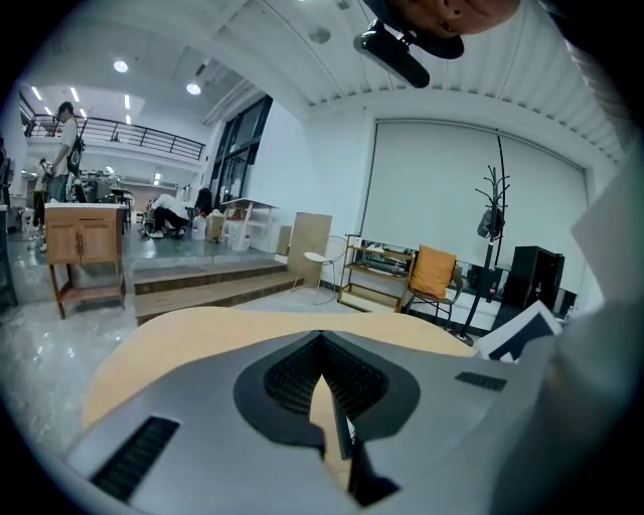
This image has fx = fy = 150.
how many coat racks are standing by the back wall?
there's one coat rack.
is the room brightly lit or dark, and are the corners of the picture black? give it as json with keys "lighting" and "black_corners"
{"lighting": "bright", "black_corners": true}
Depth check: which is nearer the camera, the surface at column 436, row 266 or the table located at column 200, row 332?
The table located at column 200, row 332 is closer to the camera.
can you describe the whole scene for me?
it's a wide fisheye view of a bright, white indoor space, with a grey gripper-like device over a light wooden tabletop up close. behind it are some chairs, shelves and a coat rack, and wooden steps lead up to an area on the left where people are around. part of someone's face shows at the top edge.
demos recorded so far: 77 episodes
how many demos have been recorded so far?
77 episodes have been recorded so far.
